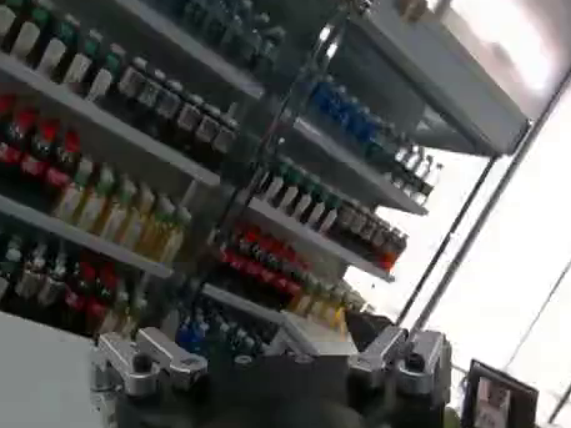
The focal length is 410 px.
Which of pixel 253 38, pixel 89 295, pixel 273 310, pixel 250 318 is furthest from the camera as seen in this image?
pixel 250 318

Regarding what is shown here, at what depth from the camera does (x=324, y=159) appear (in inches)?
67.49

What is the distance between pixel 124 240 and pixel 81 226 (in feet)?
0.46

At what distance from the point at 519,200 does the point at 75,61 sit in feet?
9.46

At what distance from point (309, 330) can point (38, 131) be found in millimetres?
1062

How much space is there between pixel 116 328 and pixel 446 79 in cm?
159.0

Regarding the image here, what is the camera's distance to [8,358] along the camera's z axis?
0.44m

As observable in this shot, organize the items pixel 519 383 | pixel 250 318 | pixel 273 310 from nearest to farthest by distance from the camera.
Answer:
1. pixel 519 383
2. pixel 273 310
3. pixel 250 318

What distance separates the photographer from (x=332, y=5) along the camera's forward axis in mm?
1399

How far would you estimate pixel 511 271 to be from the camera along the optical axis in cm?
316.2

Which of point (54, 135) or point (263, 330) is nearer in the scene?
point (54, 135)

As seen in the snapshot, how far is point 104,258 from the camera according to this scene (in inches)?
54.39

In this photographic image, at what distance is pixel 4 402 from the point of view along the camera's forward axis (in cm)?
38.1

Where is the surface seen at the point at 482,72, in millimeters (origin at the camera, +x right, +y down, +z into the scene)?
(819, -591, 1821)

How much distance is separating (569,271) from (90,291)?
3529 mm

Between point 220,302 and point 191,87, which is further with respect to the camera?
point 220,302

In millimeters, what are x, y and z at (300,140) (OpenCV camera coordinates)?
(52, -284, 1610)

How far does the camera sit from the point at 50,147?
3.797 feet

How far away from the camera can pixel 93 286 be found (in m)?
1.28

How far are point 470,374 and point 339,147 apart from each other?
912 mm

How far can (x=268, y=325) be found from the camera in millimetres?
1832

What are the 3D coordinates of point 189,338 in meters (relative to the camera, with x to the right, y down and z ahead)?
(-0.355, 0.459, 1.478)

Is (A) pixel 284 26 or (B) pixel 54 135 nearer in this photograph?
(B) pixel 54 135
